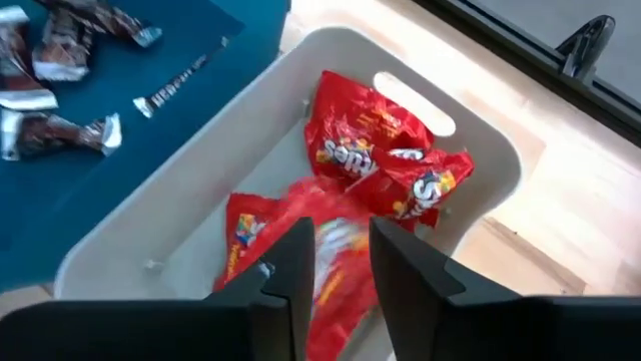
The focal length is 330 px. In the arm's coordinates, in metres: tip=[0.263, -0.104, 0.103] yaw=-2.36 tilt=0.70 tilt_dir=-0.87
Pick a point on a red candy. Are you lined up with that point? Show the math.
Red candy: at (331, 255)
Spot straight below the gripper: (327, 258)
Gap right in the picture ~ 0.001 m
Gap up in the picture ~ 0.001 m
Picture right, in the arm's axes = (cos(yaw), sin(yaw)) = (cos(-2.36), sin(-2.36)) = (-0.710, -0.704)
Picture up, in the arm's axes = (-sin(yaw), cos(yaw)) = (0.704, -0.710)
Move = gap right * picture right + gap up * picture up = 0.001 * (-0.710, -0.704) + 0.001 * (0.704, -0.710) = (0.000, -0.001) m
New position = tip + move = (0.263, -0.104) + (0.000, -0.001) = (0.263, -0.105) m
Length of the move = sqrt(0.000**2 + (-0.001)**2) = 0.001 m
Lined up (within 0.02 m)? 0.001 < 0.02, so yes
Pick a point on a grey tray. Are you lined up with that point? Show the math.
Grey tray: at (481, 150)
Spot straight below the gripper: (327, 258)
Gap right in the picture ~ 0.083 m
Gap up in the picture ~ 0.055 m
Picture right, in the arm's axes = (cos(yaw), sin(yaw)) = (cos(-2.36), sin(-2.36)) = (-0.710, -0.704)
Picture up, in the arm's axes = (-sin(yaw), cos(yaw)) = (0.704, -0.710)
Move = gap right * picture right + gap up * picture up = 0.083 * (-0.710, -0.704) + 0.055 * (0.704, -0.710) = (-0.020, -0.097) m
New position = tip + move = (0.263, -0.104) + (-0.020, -0.097) = (0.243, -0.201) m
Length of the move = sqrt((-0.020)**2 + (-0.097)**2) = 0.099 m
Lined up (within 0.02 m)? 0.099 >= 0.02, so no
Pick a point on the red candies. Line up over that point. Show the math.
Red candies: at (386, 165)
Spot straight below the gripper: (327, 258)
Gap right in the picture ~ 0.028 m
Gap up in the picture ~ 0.044 m
Picture right, in the arm's axes = (cos(yaw), sin(yaw)) = (cos(-2.36), sin(-2.36)) = (-0.710, -0.704)
Picture up, in the arm's axes = (-sin(yaw), cos(yaw)) = (0.704, -0.710)
Move = gap right * picture right + gap up * picture up = 0.028 * (-0.710, -0.704) + 0.044 * (0.704, -0.710) = (0.011, -0.051) m
New position = tip + move = (0.263, -0.104) + (0.011, -0.051) = (0.274, -0.155) m
Length of the move = sqrt(0.011**2 + (-0.051)**2) = 0.052 m
Lined up before moving (within 0.02 m)? 0.052 >= 0.02, so no
